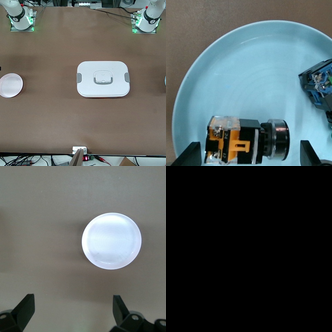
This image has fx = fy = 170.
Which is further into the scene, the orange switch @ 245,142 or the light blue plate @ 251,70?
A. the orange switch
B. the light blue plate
B
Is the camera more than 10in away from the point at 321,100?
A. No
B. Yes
A
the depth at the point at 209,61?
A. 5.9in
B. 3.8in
A
